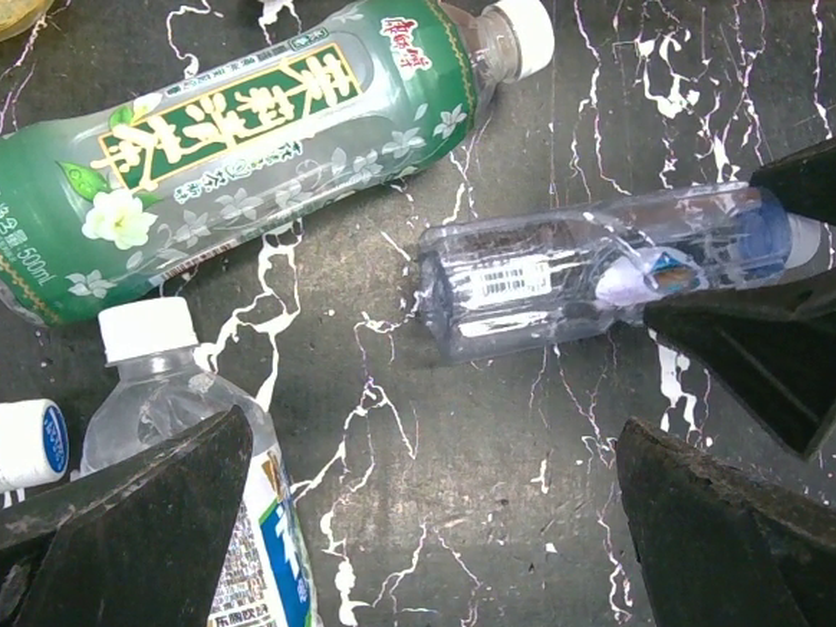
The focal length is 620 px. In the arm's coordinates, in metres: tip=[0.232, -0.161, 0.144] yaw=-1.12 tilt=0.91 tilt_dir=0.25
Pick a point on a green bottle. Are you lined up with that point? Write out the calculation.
Green bottle: at (101, 200)
Going straight down, the gripper lands at: (363, 396)
Error right in the image ≈ -0.091 m
Error up in the image ≈ 0.066 m
Image right, in the arm's axes = (cos(yaw), sin(yaw)) = (cos(-1.12), sin(-1.12)) = (0.436, -0.900)
Image up, in the arm's axes = (-sin(yaw), cos(yaw)) = (0.900, 0.436)
Move = error right × image right + error up × image up = -0.091 × (0.436, -0.900) + 0.066 × (0.900, 0.436) = (0.020, 0.111) m
Goal = tip + move = (0.232, -0.161) + (0.020, 0.111) = (0.252, -0.050) m
Distance to move = √(0.020² + 0.111²) = 0.113 m
Lined up (within 0.02 m)? 0.113 ≥ 0.02, so no
